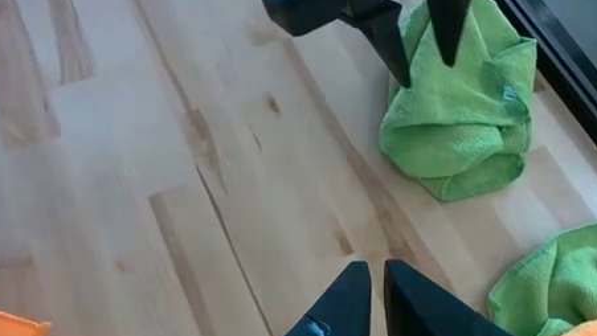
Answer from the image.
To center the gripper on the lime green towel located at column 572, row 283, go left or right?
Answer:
Right.
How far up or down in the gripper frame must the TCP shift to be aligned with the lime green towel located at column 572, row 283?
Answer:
Down by 0.118 m.
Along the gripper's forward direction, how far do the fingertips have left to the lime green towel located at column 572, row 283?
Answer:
Around 0.203 m.
